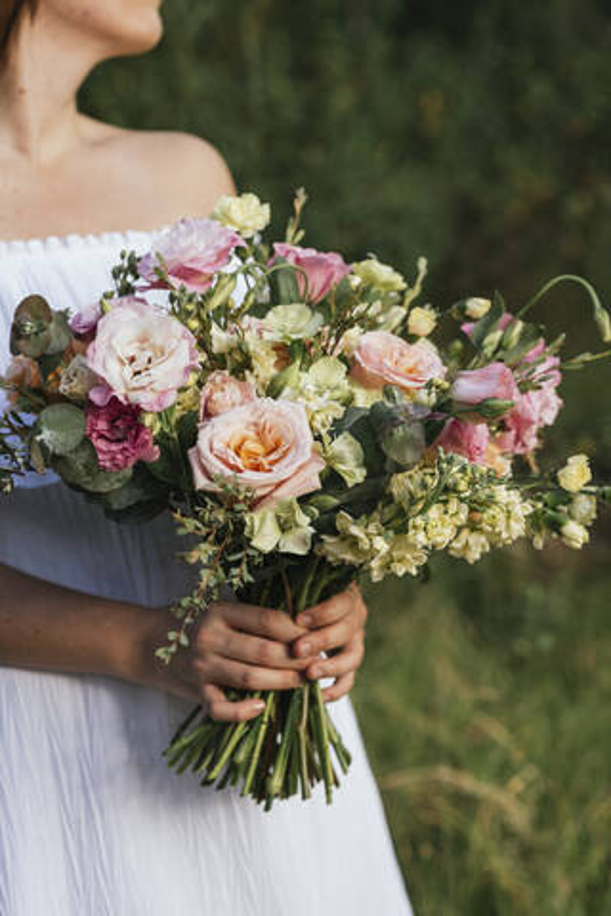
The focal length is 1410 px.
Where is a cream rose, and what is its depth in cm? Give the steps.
Position in the image: (258, 451)
Edge pixels: (193, 447), (323, 460)
Apparent size = √((323 - 193)² + (460 - 447)²) = 131 px
Physical size ≈ 9.3 cm
Distance = focal length · physical size / apparent size = 1410 · 9.3 / 131 = 100.1 cm
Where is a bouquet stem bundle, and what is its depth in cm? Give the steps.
Position in the image: (273, 733)
Edge pixels: (243, 794), (331, 569)
Apparent size = √((331 - 243)² + (794 - 569)²) = 242 px
Physical size ≈ 20.1 cm
Distance = focal length · physical size / apparent size = 1410 · 20.1 / 242 = 117.1 cm
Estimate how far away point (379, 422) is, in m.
1.016
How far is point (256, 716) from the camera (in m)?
1.153
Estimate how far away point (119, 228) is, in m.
1.334
